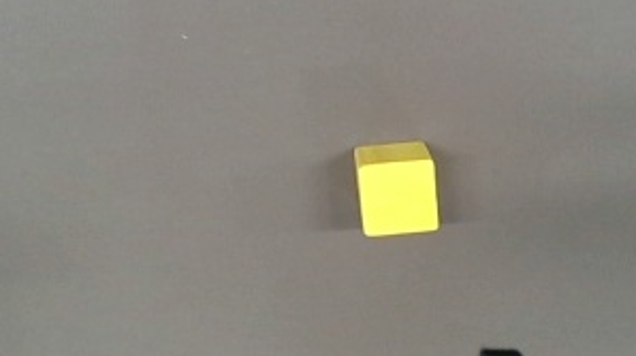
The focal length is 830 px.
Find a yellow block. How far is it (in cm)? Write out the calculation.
Location: (400, 203)
Edge pixels: (392, 143), (401, 232)
Span in the image = sqrt((401 - 392)**2 + (232 - 143)**2) = 89 px
True span ~ 6.1 cm
Distance from the camera = focal length * true span / span in the image = 830 * 6.1 / 89 = 56.9 cm
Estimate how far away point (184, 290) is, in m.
0.61
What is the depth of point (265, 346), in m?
0.61
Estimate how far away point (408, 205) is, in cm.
54.0
